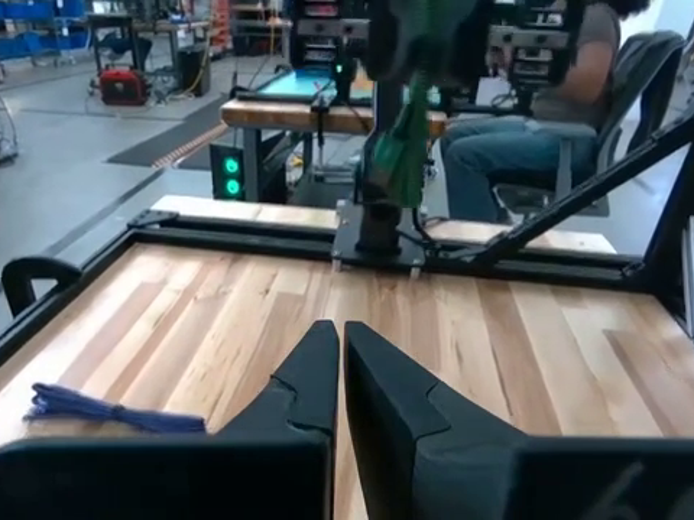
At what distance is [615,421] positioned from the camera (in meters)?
0.440

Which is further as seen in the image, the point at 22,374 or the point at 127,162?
the point at 127,162

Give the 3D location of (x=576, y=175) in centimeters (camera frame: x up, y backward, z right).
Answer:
(30.9, -177.8, 83.2)

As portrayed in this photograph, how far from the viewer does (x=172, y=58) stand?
16.697 feet

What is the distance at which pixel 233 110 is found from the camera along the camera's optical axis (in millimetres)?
1569

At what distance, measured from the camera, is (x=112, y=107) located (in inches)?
188.13

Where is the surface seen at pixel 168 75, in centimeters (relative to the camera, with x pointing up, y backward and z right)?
(212.1, -522.3, -205.7)

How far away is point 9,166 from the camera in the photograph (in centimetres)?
326.8

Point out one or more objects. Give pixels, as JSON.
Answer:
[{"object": "purple cable", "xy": [117, 413]}]

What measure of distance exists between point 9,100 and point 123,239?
219.02 inches

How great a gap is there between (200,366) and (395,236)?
0.315 meters

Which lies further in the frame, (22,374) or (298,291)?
(298,291)

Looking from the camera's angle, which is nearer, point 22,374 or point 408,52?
point 408,52

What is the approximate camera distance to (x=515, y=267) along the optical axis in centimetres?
64.1

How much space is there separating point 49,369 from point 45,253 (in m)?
2.174

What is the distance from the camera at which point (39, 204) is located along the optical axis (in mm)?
2729

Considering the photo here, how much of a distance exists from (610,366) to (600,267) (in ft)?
0.638

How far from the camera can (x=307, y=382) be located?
0.073 m
